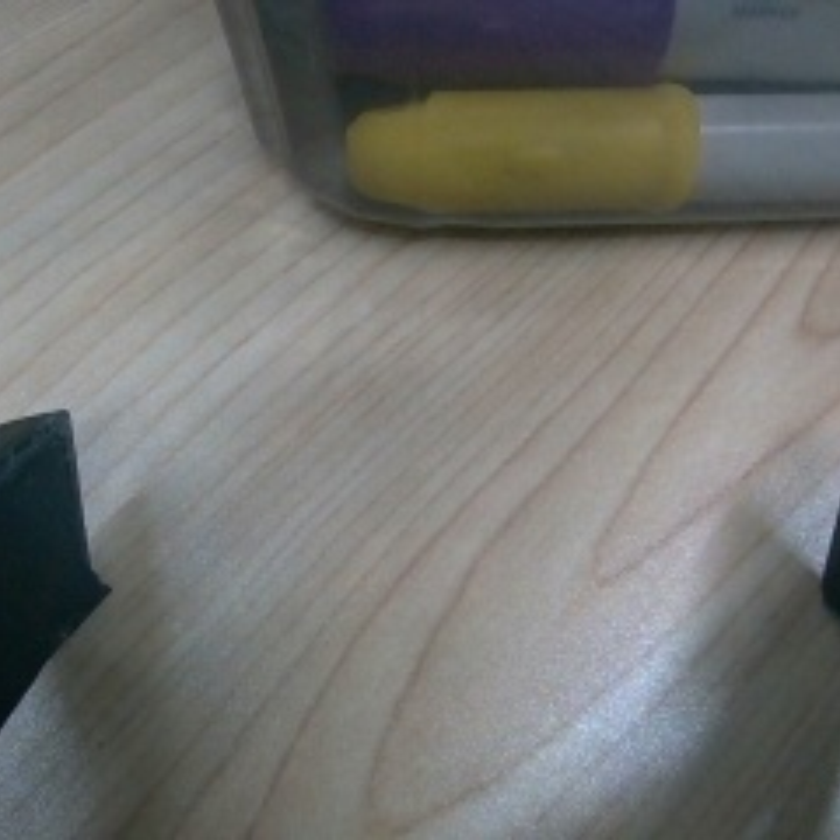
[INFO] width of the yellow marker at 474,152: 0.7 inches
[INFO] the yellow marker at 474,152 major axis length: 1.9 inches
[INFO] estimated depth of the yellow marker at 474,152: 4.1 inches
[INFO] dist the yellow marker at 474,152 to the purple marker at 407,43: 0.7 inches
